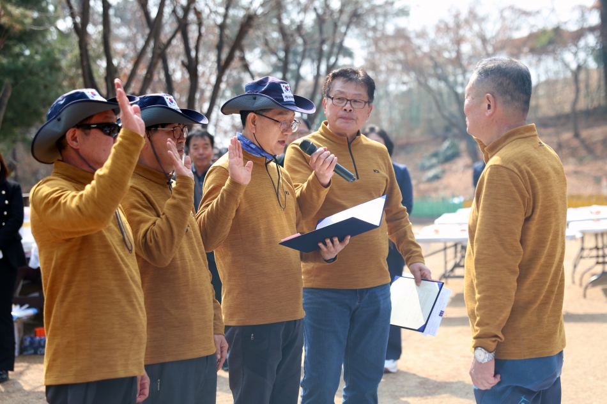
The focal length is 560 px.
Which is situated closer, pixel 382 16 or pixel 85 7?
pixel 85 7

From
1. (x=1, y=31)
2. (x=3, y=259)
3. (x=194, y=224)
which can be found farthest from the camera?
(x=1, y=31)

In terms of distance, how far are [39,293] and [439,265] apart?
7.14 m

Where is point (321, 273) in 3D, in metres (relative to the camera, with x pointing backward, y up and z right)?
(-3.25, -0.42, 0.11)

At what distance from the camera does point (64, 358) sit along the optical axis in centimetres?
192

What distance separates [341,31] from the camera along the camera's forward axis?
696 inches

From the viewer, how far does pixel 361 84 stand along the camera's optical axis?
3465mm

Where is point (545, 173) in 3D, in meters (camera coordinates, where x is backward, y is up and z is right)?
(-2.30, 0.12, 1.00)

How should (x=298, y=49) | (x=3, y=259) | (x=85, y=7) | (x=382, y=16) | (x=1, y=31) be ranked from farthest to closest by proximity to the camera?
(x=298, y=49) → (x=382, y=16) → (x=1, y=31) → (x=85, y=7) → (x=3, y=259)

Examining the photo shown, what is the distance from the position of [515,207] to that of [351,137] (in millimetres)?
1472

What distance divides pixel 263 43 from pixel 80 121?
580 inches

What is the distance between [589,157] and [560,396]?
1015 inches

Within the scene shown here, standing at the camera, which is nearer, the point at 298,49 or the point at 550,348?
the point at 550,348

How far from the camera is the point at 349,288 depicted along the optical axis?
3230 millimetres

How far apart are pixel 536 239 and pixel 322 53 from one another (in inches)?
576

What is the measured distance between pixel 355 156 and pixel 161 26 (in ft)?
22.4

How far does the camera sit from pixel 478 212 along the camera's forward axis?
238 centimetres

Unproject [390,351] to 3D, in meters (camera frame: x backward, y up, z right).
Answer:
(-5.37, -1.44, 0.83)

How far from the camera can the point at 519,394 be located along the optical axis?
235cm

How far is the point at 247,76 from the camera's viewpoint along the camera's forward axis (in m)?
22.5

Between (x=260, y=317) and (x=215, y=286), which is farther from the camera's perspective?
(x=215, y=286)

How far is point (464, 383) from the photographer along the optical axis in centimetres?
490

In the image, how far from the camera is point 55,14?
10812 millimetres
